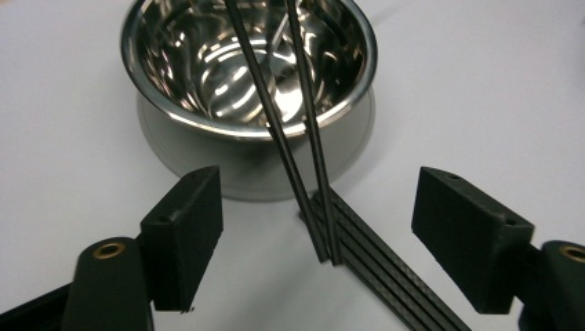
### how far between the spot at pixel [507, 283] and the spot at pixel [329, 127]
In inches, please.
The vector from the spot at pixel [507, 283] to the spot at pixel [329, 127] has a length of 5.6 inches.

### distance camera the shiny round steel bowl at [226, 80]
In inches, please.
Relative to the camera, the shiny round steel bowl at [226, 80] sits at a depth of 7.8 inches.

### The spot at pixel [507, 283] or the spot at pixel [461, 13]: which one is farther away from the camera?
Checking the spot at pixel [507, 283] against the spot at pixel [461, 13], the farther from the camera turns out to be the spot at pixel [461, 13].

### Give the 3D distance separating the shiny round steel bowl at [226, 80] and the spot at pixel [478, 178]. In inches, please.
From the shiny round steel bowl at [226, 80] to the spot at pixel [478, 178] it is 7.0 inches.

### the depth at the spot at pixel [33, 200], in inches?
The spot at pixel [33, 200] is at a depth of 6.4 inches.

